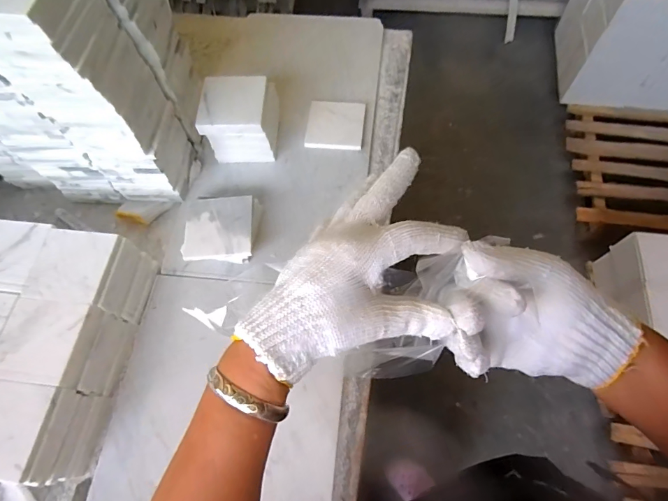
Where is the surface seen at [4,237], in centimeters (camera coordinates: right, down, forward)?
(-43.6, -1.6, 52.8)

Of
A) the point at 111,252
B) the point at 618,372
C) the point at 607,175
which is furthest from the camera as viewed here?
the point at 607,175

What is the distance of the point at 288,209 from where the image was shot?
64.3 centimetres

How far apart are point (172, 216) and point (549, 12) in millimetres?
1866

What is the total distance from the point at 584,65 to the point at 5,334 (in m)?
1.895

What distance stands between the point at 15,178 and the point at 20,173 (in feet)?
0.090

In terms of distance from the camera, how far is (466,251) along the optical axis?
256 millimetres

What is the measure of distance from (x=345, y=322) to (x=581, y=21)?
6.012ft

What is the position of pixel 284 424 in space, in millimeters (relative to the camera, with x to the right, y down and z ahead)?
(-65, 228, 501)

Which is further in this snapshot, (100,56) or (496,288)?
(100,56)

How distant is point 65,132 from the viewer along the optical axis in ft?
1.707

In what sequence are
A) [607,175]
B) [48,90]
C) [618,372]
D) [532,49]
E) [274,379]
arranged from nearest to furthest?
[274,379]
[618,372]
[48,90]
[607,175]
[532,49]

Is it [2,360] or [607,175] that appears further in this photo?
[607,175]

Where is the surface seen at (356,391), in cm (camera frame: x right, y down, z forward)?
(3.0, 19.4, 52.5)

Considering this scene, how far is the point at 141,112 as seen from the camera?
0.529 metres

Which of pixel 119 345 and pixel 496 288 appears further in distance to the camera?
pixel 119 345

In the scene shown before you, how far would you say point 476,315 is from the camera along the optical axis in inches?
9.57

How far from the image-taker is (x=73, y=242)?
0.526 meters

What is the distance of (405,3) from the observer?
72.53 inches

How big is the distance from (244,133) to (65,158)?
0.828 feet

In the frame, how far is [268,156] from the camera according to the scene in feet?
2.161

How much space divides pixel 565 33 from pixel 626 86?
35.1 cm

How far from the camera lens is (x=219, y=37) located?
808mm
